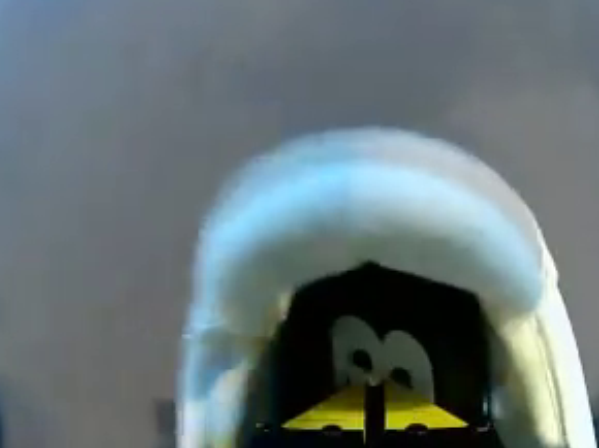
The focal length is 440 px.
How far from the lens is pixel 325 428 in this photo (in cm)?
8.5

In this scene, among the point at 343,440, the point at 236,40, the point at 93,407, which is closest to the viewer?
the point at 343,440

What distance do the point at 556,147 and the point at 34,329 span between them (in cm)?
25.4

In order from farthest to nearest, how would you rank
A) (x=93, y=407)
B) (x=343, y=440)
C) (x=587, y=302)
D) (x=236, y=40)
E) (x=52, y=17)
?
(x=52, y=17), (x=236, y=40), (x=93, y=407), (x=587, y=302), (x=343, y=440)

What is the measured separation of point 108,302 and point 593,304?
8.02 inches

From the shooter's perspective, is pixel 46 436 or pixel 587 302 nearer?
pixel 587 302

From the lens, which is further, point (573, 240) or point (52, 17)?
point (52, 17)

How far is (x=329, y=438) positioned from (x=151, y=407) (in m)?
0.111

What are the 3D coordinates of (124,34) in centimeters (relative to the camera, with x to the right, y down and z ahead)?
(-9.8, -10.0, 20.7)

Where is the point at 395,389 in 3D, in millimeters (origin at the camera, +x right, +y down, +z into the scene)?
(22, 40, 99)

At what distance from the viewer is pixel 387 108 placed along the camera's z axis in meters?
0.176

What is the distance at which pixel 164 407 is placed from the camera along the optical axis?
6.40 inches

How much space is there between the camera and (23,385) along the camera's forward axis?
17.4 centimetres

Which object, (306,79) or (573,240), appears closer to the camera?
(573,240)

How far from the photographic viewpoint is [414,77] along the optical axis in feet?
0.583

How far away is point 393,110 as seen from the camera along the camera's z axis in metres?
0.176

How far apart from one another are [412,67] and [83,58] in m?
0.174

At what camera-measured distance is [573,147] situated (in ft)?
0.527

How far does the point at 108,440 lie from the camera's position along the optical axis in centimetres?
16.3

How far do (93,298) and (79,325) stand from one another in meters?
0.015

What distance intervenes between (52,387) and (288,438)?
149mm

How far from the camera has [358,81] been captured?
18.1 centimetres

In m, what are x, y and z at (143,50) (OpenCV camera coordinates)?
(-0.083, -0.087, 0.202)
